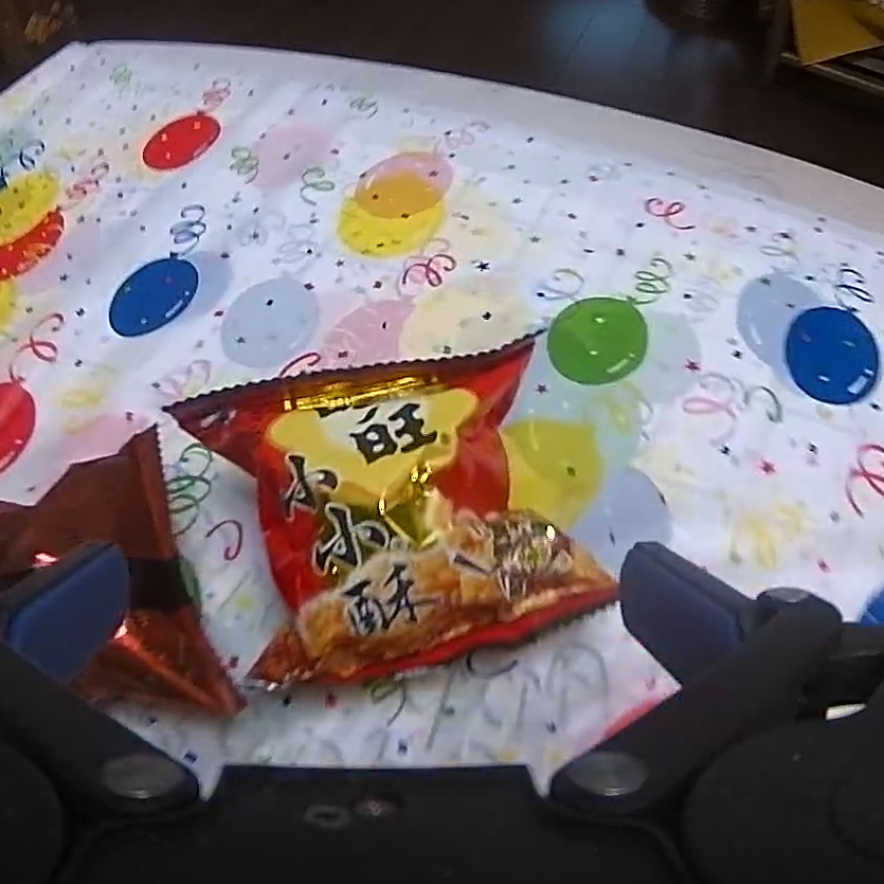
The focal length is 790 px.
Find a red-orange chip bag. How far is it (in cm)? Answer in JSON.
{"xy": [403, 562], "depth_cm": 18.3}
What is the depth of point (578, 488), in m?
0.252
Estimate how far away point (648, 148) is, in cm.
36.2
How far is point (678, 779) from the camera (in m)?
0.056
